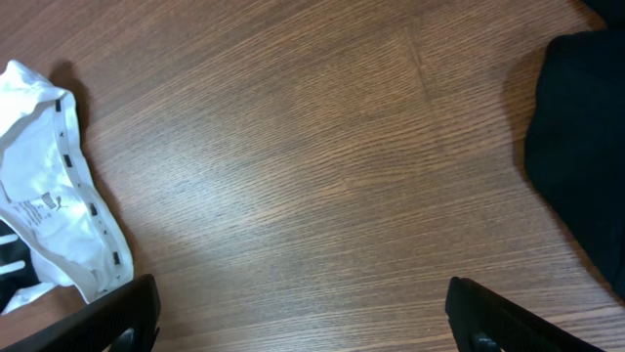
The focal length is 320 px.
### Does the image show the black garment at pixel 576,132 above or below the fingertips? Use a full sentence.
In the image, the black garment at pixel 576,132 is above the fingertips.

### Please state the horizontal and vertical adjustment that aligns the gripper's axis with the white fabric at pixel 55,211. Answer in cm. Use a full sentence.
It's 25.5cm to the left and 9.2cm down in the gripper's frame.

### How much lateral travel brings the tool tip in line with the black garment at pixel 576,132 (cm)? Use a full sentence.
Centering the tool tip on the black garment at pixel 576,132 calls for a sideways translation of 16.2cm to the right.

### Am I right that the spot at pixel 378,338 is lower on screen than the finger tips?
Yes.

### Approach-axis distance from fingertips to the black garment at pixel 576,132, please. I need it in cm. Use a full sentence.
The fingertips would come level with the black garment at pixel 576,132 after a forward move of 11.4cm.

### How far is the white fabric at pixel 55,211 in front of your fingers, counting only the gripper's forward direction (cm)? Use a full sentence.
In the pointing direction, the distance still to close between the jaws and the white fabric at pixel 55,211 is 19.6cm.

